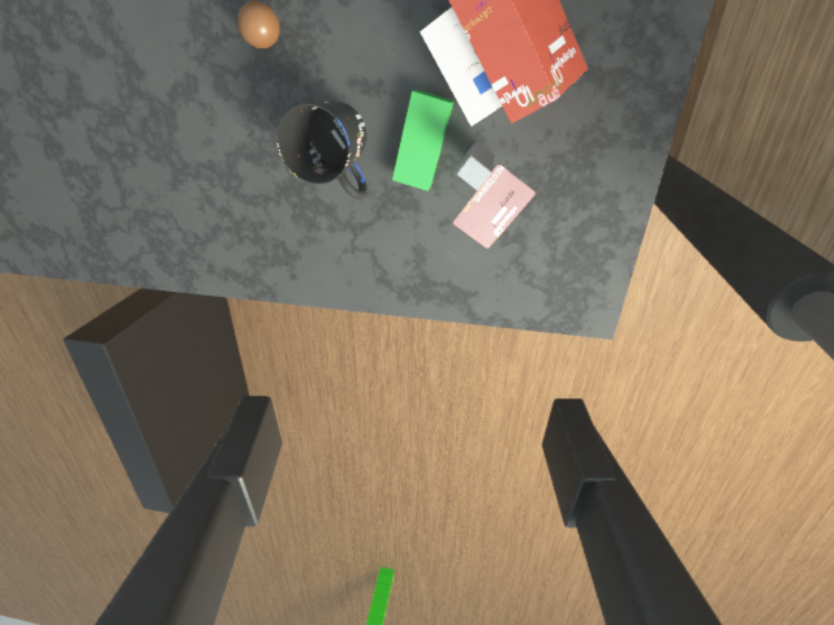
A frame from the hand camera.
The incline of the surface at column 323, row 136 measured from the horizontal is 0 deg.
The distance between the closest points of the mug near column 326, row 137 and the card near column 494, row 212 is 10.9 centimetres.
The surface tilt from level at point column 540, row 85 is 27 deg.
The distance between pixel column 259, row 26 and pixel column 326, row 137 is 11.8 centimetres.
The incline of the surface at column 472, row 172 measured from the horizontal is 0 deg.
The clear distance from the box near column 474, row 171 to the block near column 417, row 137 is 2.7 centimetres.
